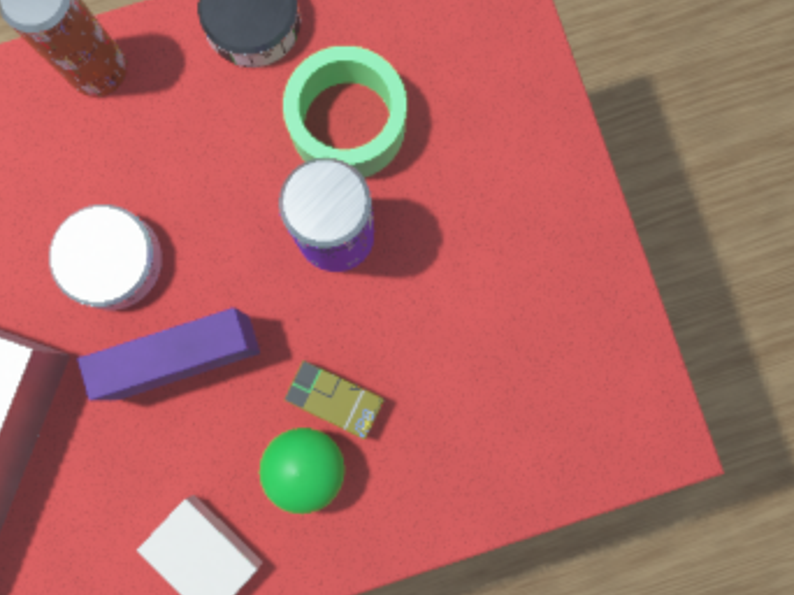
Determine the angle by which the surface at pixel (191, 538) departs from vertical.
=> 90°
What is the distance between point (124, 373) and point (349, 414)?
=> 17.7 centimetres
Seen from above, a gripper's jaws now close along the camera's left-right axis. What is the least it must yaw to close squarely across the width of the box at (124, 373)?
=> 68°
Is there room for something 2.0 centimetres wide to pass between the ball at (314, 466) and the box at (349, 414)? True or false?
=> false
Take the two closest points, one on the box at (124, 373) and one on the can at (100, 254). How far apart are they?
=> 3.8 centimetres
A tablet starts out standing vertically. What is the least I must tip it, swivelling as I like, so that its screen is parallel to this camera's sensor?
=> 83°
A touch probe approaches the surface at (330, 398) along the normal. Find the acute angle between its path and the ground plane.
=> 90°
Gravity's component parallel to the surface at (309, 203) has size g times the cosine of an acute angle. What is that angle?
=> 90°
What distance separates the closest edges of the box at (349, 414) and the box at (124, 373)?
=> 3.7 centimetres
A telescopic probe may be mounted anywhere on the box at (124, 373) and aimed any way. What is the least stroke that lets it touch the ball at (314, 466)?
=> 6.9 centimetres
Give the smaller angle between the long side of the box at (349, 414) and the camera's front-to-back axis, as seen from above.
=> 68°
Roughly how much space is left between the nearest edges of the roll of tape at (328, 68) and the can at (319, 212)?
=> 1.5 centimetres
